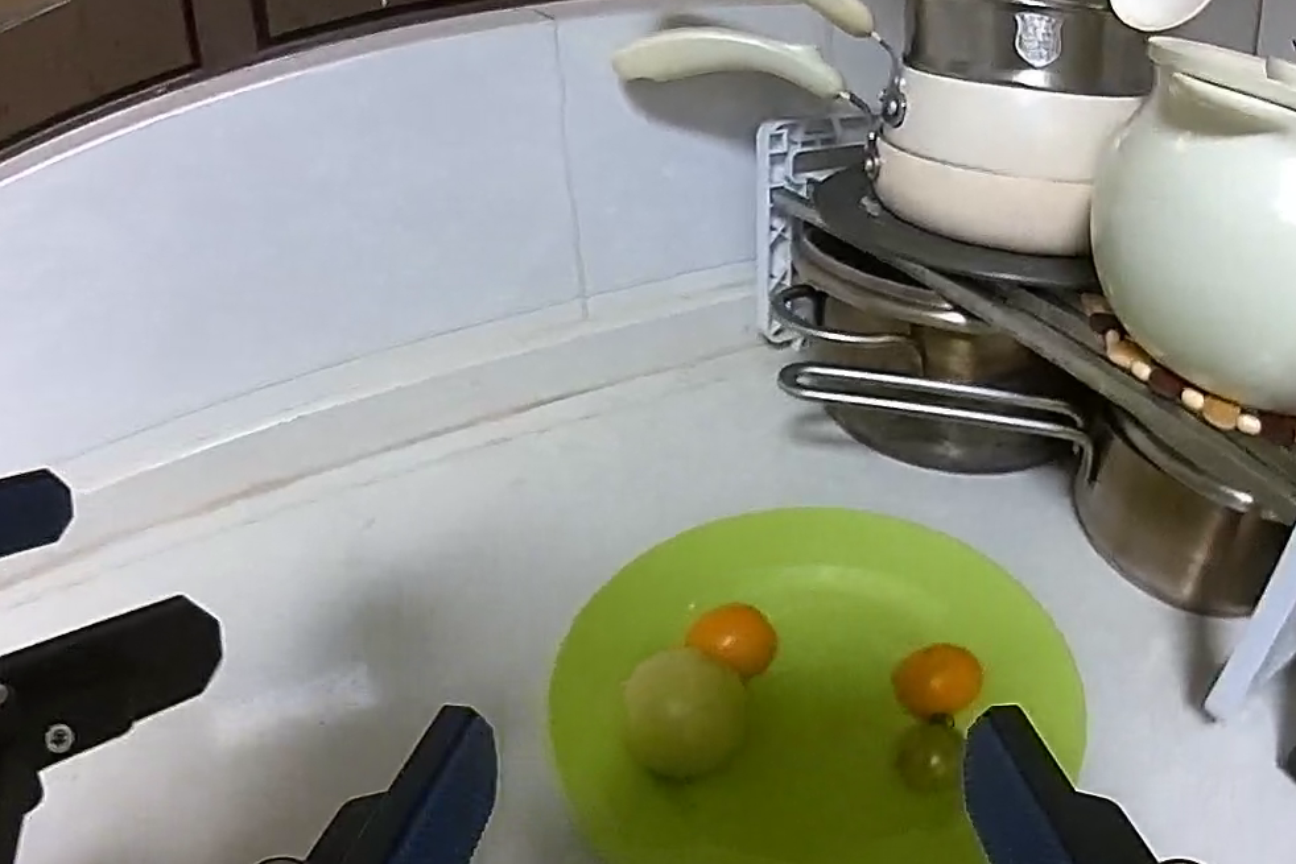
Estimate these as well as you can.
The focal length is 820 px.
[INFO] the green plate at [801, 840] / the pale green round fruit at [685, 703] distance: 6.7cm
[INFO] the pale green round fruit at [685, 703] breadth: 4.4cm
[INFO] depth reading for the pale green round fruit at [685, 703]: 28.7cm
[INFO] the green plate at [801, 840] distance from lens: 27.9cm
